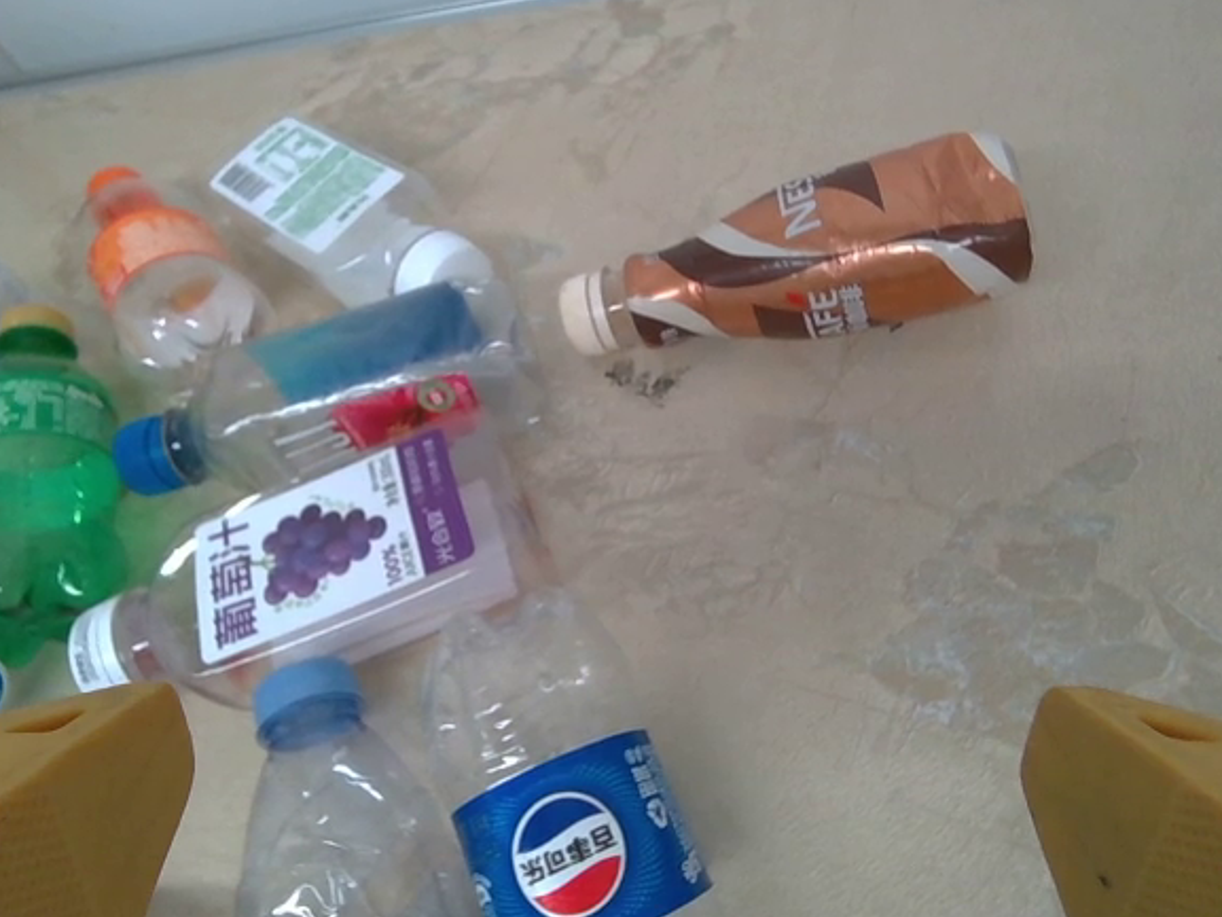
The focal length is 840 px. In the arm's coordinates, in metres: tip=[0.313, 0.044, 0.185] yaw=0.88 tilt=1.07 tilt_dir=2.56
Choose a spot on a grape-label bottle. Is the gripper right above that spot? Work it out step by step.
Grape-label bottle: at (318, 560)
Spot straight below the gripper: (726, 877)
Error right in the image ≈ -0.122 m
Error up in the image ≈ 0.090 m
Image right, in the arm's axes = (cos(yaw), sin(yaw)) = (cos(0.88), sin(0.88)) = (0.637, 0.771)
Image up, in the arm's axes = (-sin(yaw), cos(yaw)) = (-0.771, 0.637)
Move = error right × image right + error up × image up = -0.122 × (0.637, 0.771) + 0.090 × (-0.771, 0.637) = (-0.147, -0.037) m
Goal = tip + move = (0.313, 0.044) + (-0.147, -0.037) = (0.166, 0.007) m
Length of the move = √((-0.147)² + (-0.037)²) = 0.152 m
Lined up (within 0.02 m)? 0.152 ≥ 0.02, so no
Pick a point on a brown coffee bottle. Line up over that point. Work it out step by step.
Brown coffee bottle: at (816, 272)
Spot straight below the gripper: (726, 877)
Error right in the image ≈ 0.047 m
Error up in the image ≈ 0.175 m
Image right, in the arm's axes = (cos(yaw), sin(yaw)) = (cos(0.88), sin(0.88)) = (0.637, 0.771)
Image up, in the arm's axes = (-sin(yaw), cos(yaw)) = (-0.771, 0.637)
Move = error right × image right + error up × image up = 0.047 × (0.637, 0.771) + 0.175 × (-0.771, 0.637) = (-0.105, 0.148) m
Goal = tip + move = (0.313, 0.044) + (-0.105, 0.148) = (0.208, 0.192) m
Length of the move = √((-0.105)² + 0.148²) = 0.181 m
Lined up to begin with (within 0.02 m)? 0.181 ≥ 0.02, so no
